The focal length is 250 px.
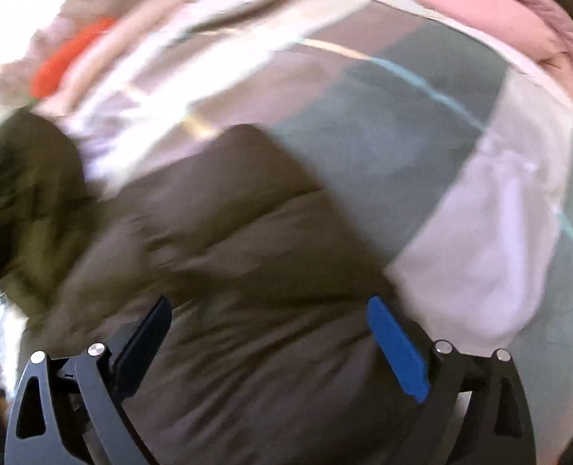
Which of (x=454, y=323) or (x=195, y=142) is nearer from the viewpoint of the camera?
(x=454, y=323)

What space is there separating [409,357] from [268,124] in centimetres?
27.5

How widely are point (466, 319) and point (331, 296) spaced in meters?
0.137

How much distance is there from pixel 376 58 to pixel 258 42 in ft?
0.746

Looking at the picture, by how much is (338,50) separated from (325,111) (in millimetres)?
145

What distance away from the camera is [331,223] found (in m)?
0.185

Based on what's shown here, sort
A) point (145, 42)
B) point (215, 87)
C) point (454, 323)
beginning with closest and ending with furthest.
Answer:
point (454, 323), point (215, 87), point (145, 42)

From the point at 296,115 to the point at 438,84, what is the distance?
207mm

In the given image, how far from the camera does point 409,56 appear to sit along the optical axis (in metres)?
0.262

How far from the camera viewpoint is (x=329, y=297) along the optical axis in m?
0.167

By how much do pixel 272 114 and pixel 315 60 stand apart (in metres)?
0.129

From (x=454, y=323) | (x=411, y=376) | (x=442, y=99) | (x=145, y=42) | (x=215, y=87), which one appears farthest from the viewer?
(x=145, y=42)

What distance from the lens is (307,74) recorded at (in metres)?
0.292

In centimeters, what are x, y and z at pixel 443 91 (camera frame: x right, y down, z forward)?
(21.1, -18.4, 23.7)

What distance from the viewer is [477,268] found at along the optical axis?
0.581ft

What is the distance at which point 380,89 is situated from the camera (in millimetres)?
259

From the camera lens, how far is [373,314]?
112mm

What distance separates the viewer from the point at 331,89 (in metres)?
0.273

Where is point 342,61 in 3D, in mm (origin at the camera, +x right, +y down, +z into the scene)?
(85, -246, 287)

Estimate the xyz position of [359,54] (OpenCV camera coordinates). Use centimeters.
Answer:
(11.3, -26.4, 28.5)

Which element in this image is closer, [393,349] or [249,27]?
[393,349]

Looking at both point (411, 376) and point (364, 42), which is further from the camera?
point (364, 42)

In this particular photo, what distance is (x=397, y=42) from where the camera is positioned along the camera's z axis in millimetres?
276
